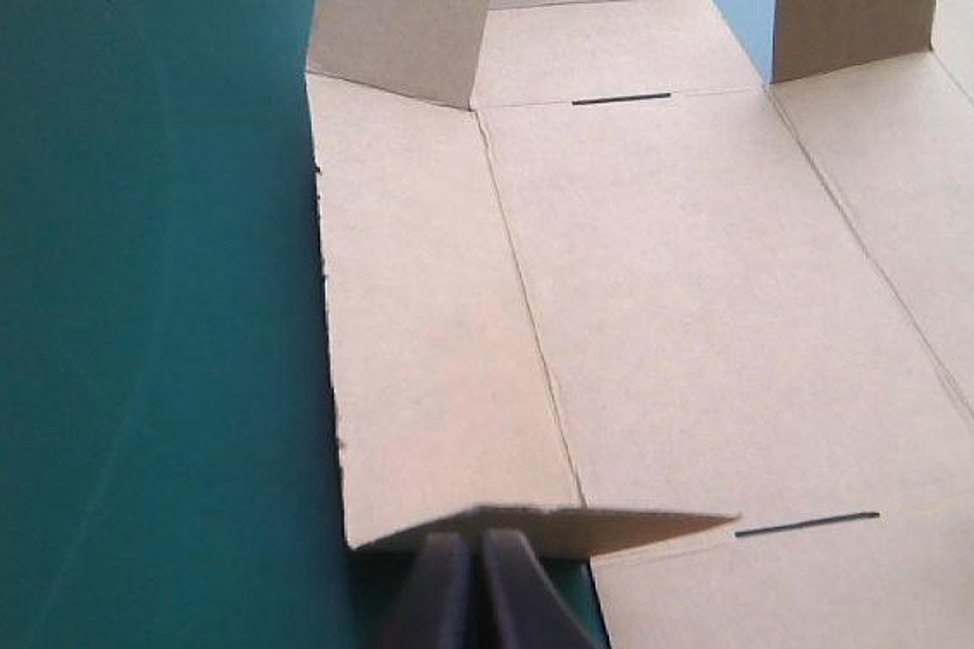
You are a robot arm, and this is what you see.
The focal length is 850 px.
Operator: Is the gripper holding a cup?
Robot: No, there's no cup.
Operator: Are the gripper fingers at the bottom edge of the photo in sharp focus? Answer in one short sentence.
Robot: No, the gripper fingers look blurry.
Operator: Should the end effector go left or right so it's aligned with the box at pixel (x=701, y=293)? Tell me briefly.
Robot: Looks like right.
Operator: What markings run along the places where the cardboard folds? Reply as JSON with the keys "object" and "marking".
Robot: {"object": "cardboard", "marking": "crease lines"}
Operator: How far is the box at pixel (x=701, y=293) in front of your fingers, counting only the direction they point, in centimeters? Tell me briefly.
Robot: Still 29.5 centimetres.
